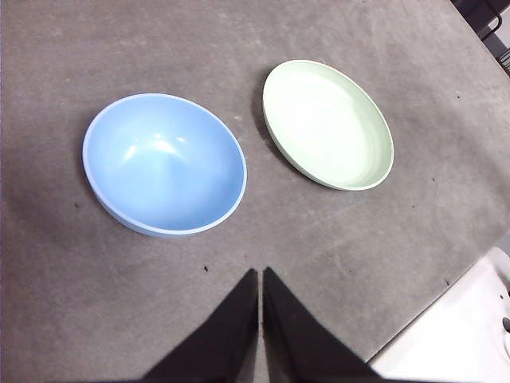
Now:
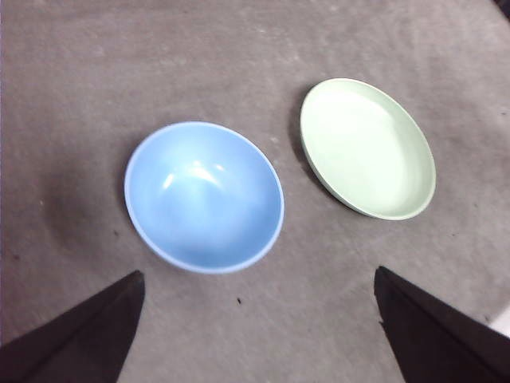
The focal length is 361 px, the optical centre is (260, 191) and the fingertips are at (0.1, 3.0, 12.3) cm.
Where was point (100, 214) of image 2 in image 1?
[59, 187]
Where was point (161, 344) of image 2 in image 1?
[126, 311]
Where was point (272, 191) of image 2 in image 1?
[235, 161]
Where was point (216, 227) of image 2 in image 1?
[180, 196]
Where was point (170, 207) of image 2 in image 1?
[131, 176]
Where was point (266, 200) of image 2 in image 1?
[229, 170]
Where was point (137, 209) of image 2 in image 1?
[97, 177]
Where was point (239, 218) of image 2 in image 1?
[203, 188]
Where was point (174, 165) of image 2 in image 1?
[134, 137]
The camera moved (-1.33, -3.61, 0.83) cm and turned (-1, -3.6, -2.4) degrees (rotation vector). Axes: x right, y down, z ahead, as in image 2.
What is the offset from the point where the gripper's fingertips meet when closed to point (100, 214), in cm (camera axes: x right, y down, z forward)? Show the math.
Match in image 1: (59, 187)
Lens distortion: small
Without the rotation = (59, 187) rotated by (1, 3.6, 2.4) degrees = (88, 173)
Disparity in y = 173 - 214 = -41 px
Pixels from centre = 173 - 191 = -18 px
Depth = (focal length · move down - pixels from centre · move ahead) / disparity = (361 · (-3.61) - (-18) · 0.83) / (-41) = (-1303.21 - (-14.94)) / (-41) = -1288.27 / (-41) = 31.4 cm
Right of the camera = (x - centre x) · depth / focal length = (100 - 260) · 31.4 / 361 = -13.9 cm
Down from the camera = (y - centre y) · depth / focal length = (214 - 191) · 31.4 / 361 = 2.0 cm
From the fingertips = (right, down, depth) - fingertips = (-13.9, 2.0, 31.4) - (0.1, 3.0, 12.3) = (-14.0, -1.0, 19.1) cm
Is that point where the fingertips would close? no
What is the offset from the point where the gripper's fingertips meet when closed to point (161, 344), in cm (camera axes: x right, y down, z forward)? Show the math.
Match in image 1: (126, 311)
Lens distortion: small
Without the rotation = (126, 311) rotated by (1, 3.6, 2.4) degrees = (147, 296)
Disparity in y = 296 - 344 = -48 px
Pixels from centre = 296 - 191 = 105 px
Depth = (focal length · move down - pixels from centre · move ahead) / disparity = (361 · (-3.61) - 105 · 0.83) / (-48) = (-1303.21 - 87.15) / (-48) = -1390.36 / (-48) = 29.0 cm
Right of the camera ≈ -7.9 cm
Down from the camera ≈ 12.1 cm
From the fingertips = (right, down, depth) - fingertips = (-7.9, 12.1, 29.0) - (0.1, 3.0, 12.3) = (-8.0, 9.1, 16.7) cm
Is that point where the fingertips would close? no
